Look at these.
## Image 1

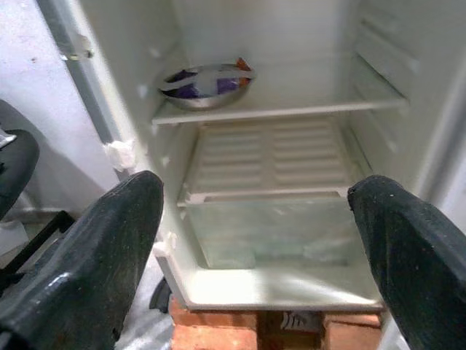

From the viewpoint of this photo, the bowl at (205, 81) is 47.1 centimetres away.
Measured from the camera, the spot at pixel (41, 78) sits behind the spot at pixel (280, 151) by 20.9 centimetres.
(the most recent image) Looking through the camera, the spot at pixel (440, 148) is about 35.7 centimetres away.
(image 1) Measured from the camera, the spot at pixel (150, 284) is 95.5 centimetres away.
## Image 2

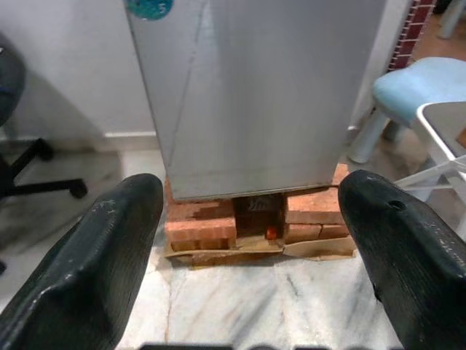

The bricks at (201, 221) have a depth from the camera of 86.9 centimetres.
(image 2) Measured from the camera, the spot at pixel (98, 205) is 7.2 centimetres away.
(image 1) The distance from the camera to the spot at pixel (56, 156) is 98.6 centimetres.
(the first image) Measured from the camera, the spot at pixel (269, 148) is 62.5 centimetres away.
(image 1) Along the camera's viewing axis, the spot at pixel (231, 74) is 47.4 centimetres out.
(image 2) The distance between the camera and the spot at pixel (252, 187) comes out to 84.1 centimetres.
